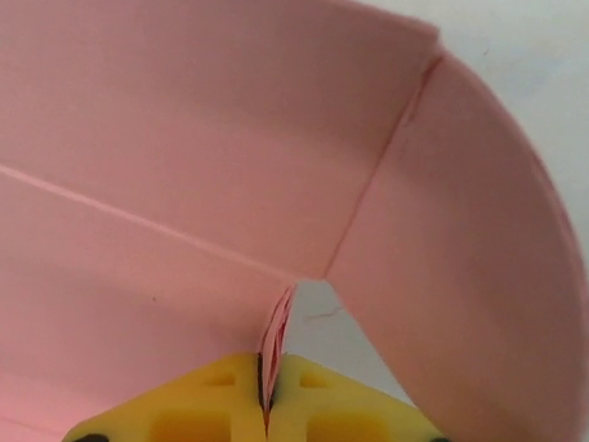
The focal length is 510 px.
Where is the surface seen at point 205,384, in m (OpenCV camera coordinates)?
(-0.014, 0.025, 0.078)

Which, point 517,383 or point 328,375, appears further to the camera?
point 328,375

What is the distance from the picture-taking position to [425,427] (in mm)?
68

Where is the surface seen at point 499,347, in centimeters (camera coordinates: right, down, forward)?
(2.3, 1.4, 6.0)

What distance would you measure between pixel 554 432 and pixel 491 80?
24.2cm

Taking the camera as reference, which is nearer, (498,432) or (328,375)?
(498,432)

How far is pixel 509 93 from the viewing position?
0.862 ft

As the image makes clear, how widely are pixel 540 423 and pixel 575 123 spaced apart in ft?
0.804

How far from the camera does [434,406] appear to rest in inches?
2.79

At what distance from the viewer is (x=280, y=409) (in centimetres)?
7.2

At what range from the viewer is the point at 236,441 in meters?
0.064

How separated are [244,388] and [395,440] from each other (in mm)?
24

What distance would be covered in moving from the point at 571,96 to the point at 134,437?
276mm

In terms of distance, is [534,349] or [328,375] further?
[328,375]

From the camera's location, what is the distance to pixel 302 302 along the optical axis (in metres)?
0.212

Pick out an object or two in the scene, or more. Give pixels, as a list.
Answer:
- paper box wall (83, 240)

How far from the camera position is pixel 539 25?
282mm

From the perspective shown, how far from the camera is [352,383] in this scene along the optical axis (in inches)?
3.20
